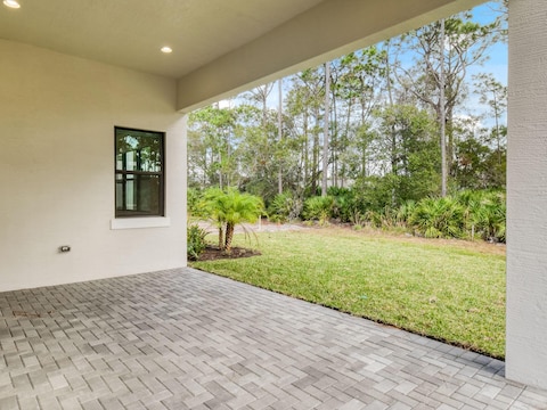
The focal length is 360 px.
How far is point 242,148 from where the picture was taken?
1448 cm

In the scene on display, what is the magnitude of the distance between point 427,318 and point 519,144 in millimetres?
1980

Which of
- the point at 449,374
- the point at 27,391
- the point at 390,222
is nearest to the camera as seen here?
the point at 27,391

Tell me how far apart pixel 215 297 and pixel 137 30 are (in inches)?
128

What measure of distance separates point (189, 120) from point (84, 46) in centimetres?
1145

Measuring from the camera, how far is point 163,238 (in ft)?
19.0

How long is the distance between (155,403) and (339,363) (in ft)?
4.27

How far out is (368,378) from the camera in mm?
2454

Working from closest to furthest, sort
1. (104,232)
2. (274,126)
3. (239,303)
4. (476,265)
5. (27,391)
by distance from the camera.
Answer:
(27,391), (239,303), (104,232), (476,265), (274,126)

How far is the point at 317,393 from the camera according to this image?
2246 millimetres

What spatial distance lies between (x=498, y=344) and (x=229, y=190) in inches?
213

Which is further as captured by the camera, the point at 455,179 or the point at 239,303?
the point at 455,179

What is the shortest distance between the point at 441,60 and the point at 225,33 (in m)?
10.9

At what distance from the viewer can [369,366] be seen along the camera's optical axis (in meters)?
2.64

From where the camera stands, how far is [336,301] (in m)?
4.24

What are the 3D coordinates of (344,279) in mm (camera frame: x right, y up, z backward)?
(1022, -1079, -5275)

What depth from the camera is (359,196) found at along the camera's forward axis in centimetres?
1224

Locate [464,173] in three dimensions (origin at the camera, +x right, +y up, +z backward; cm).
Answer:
(601, 99, -1172)

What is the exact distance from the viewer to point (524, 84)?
2423mm

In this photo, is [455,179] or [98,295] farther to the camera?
[455,179]

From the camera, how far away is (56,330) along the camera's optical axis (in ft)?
10.4

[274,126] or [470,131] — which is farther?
[274,126]

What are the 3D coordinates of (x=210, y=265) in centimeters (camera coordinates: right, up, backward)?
(-110, -105, -616)
